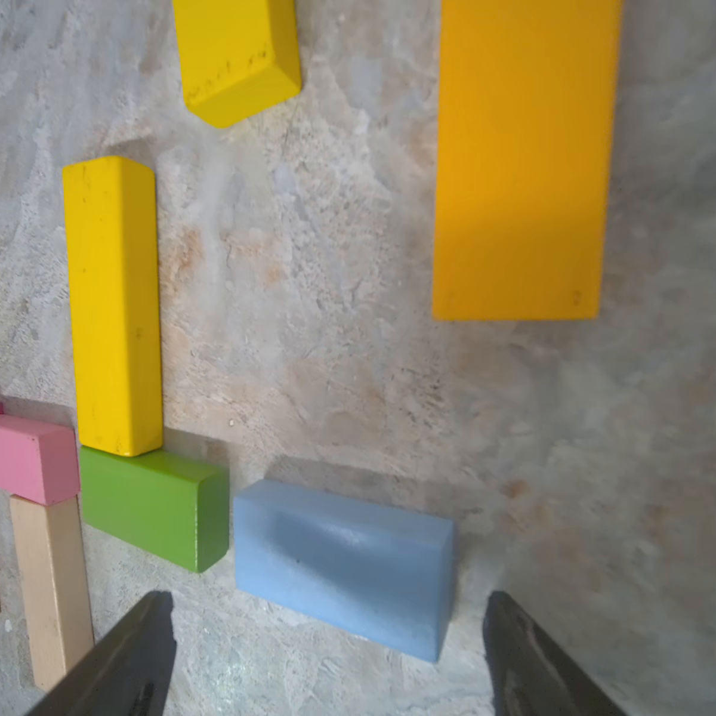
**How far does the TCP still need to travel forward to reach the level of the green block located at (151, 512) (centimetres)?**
4.0 cm.

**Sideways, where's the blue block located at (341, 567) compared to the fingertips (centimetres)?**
Right 0.4 cm.

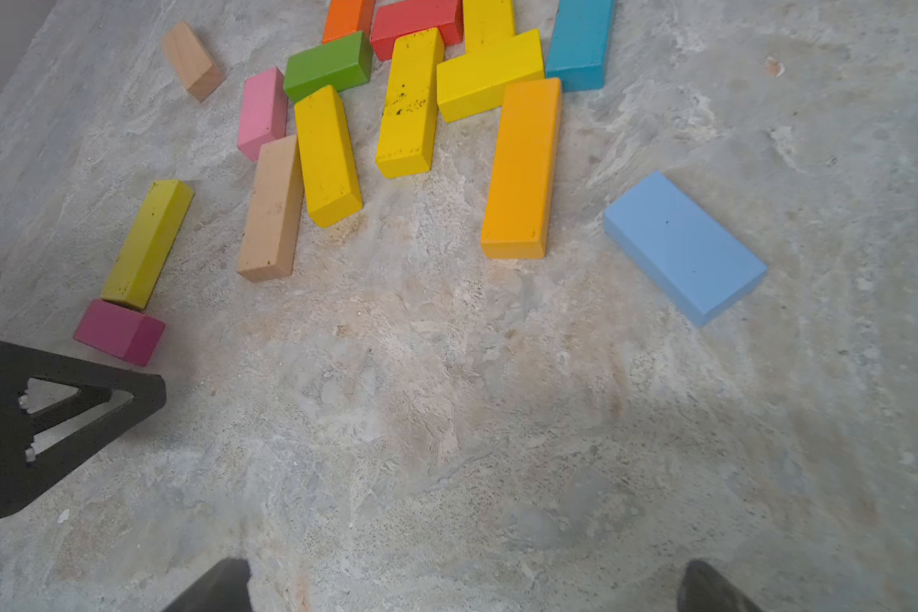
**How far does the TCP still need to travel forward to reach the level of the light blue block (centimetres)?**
11.1 cm.

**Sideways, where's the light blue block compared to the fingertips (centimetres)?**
Right 9.0 cm.

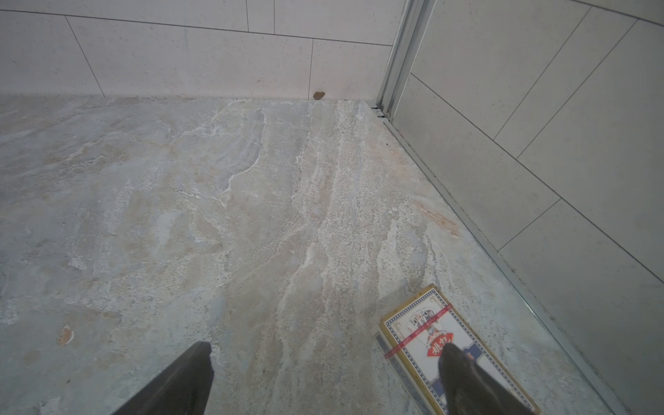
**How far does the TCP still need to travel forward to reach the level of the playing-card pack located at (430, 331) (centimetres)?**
4.9 cm.

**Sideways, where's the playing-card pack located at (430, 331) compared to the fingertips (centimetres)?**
Right 7.4 cm.

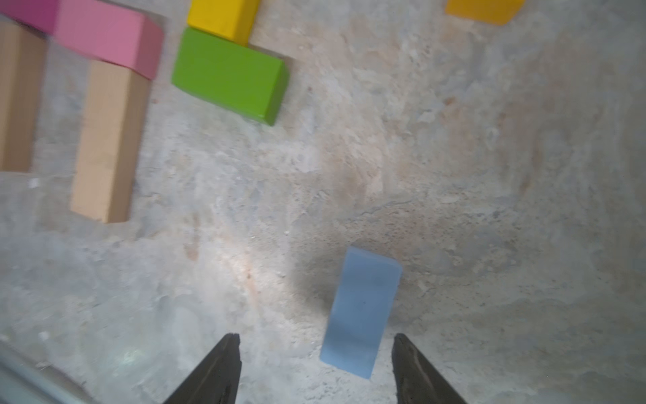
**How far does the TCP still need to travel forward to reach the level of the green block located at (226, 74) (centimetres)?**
8.1 cm.

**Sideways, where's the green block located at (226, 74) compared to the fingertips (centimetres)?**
Left 4.9 cm.

